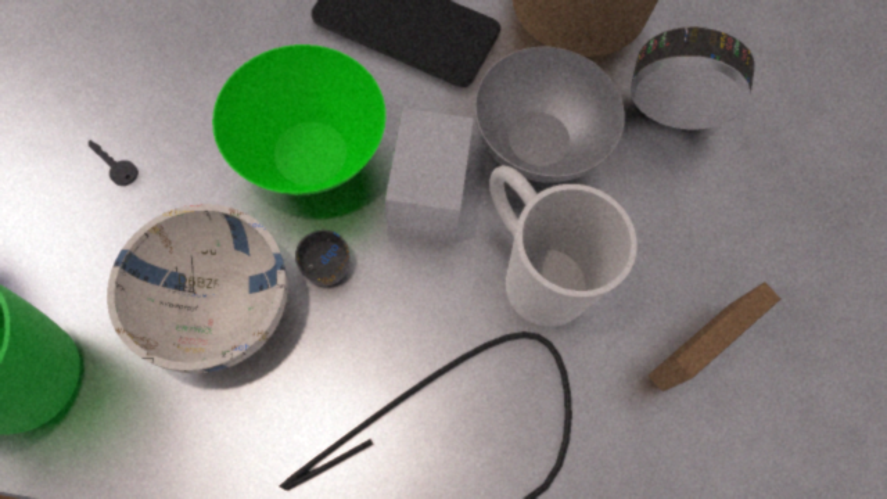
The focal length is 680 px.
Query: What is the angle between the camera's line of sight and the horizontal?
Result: approximately 69°
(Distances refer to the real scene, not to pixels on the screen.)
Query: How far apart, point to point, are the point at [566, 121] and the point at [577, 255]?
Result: approximately 11.7 centimetres
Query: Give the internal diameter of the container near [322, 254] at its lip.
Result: approximately 3.5 centimetres
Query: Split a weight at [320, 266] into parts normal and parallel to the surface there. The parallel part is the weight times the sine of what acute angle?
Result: approximately 0°
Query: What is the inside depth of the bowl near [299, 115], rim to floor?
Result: approximately 5.3 centimetres
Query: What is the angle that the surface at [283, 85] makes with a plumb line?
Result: approximately 31°
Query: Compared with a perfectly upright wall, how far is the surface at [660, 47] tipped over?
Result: approximately 38°
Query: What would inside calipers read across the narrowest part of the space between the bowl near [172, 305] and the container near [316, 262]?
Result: approximately 1.3 centimetres
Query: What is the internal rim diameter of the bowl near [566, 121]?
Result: approximately 10.8 centimetres
